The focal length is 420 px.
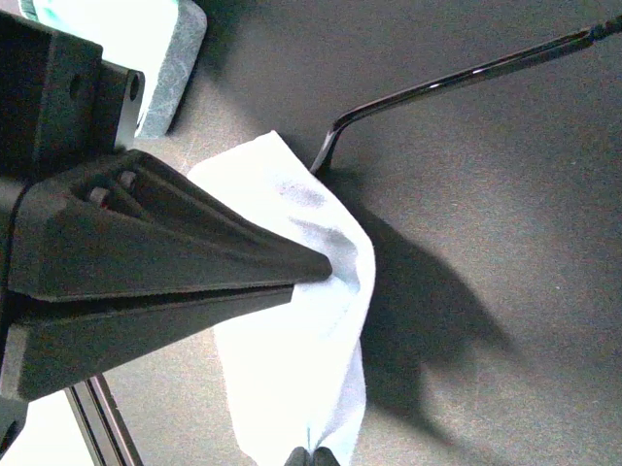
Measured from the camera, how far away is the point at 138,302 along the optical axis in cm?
9.3

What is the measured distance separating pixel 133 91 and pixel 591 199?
12.4 centimetres

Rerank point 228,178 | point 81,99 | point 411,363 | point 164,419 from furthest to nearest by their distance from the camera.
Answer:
1. point 164,419
2. point 228,178
3. point 411,363
4. point 81,99

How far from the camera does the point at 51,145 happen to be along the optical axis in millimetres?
85

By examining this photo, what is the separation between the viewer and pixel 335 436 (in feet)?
0.381

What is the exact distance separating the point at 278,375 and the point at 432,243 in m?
0.080

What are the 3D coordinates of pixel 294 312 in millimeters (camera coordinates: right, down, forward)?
(-6, 29, 154)

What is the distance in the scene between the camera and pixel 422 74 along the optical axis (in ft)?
0.427

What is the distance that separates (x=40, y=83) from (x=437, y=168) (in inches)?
4.12

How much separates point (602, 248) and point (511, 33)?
2.44 inches

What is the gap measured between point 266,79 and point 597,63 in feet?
0.363

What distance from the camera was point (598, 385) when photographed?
11.0cm

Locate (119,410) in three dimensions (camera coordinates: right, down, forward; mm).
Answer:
(-125, 116, 271)

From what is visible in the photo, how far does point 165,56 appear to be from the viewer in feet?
0.581

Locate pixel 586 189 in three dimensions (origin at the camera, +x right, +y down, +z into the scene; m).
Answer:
(0.071, -0.011, 0.108)

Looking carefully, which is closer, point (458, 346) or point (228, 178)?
point (458, 346)

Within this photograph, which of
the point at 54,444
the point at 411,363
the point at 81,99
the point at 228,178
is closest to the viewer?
the point at 81,99

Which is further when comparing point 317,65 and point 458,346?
point 317,65

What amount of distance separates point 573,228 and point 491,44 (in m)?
0.056

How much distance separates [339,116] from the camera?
0.149 meters

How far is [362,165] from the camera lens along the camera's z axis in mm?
146

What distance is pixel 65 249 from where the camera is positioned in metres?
0.071

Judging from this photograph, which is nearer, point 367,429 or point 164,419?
point 367,429
